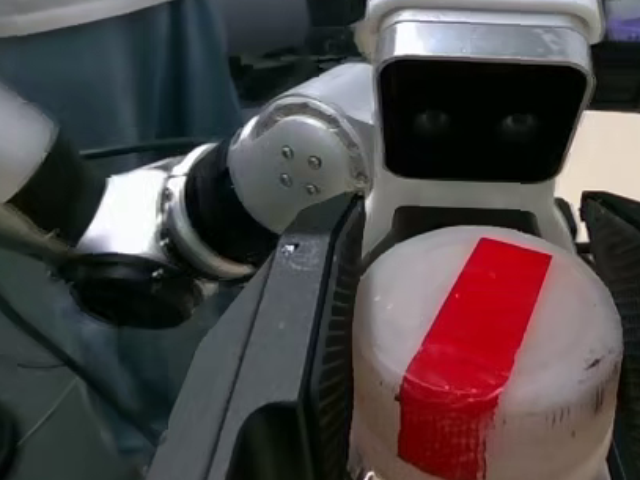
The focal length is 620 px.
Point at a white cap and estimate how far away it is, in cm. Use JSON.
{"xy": [488, 334], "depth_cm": 7.9}
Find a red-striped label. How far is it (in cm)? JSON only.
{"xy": [459, 369], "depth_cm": 7.4}
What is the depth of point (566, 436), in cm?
7.5
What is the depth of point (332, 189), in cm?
23.8
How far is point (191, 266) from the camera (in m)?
0.286
